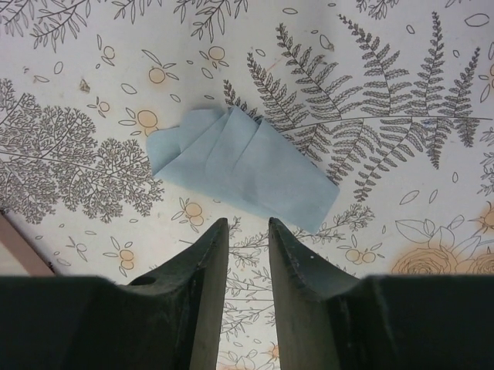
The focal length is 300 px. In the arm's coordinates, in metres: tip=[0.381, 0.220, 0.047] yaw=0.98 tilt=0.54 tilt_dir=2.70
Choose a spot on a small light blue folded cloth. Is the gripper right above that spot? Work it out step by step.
Small light blue folded cloth: at (239, 166)
Spot straight below the gripper: (252, 201)
Offset right in the picture: about -0.007 m
Offset up in the picture: about 0.023 m
Picture right, in the arm's axes = (cos(yaw), sin(yaw)) = (cos(0.98), sin(0.98)) = (0.557, 0.830)
Picture up, in the arm's axes = (-sin(yaw), cos(yaw)) = (-0.830, 0.557)
Move = offset right * picture right + offset up * picture up = -0.007 * (0.557, 0.830) + 0.023 * (-0.830, 0.557) = (-0.023, 0.007) m
Goal = tip + move = (0.381, 0.220) + (-0.023, 0.007) = (0.358, 0.227) m
Distance to move = sqrt((-0.023)^2 + 0.007^2) = 0.024 m
Lined up (within 0.02 m)? 0.024 >= 0.02, so no
